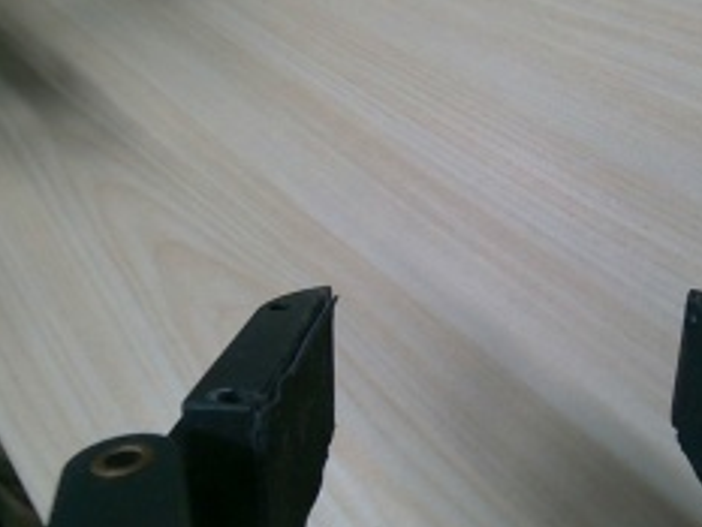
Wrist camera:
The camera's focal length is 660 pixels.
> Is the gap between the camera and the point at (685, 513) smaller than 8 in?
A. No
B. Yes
B
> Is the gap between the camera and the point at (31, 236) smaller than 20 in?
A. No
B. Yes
B
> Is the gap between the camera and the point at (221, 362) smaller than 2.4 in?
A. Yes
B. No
B
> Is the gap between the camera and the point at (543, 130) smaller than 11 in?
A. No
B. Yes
B
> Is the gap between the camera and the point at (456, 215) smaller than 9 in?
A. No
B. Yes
B
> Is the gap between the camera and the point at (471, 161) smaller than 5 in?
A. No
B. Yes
A
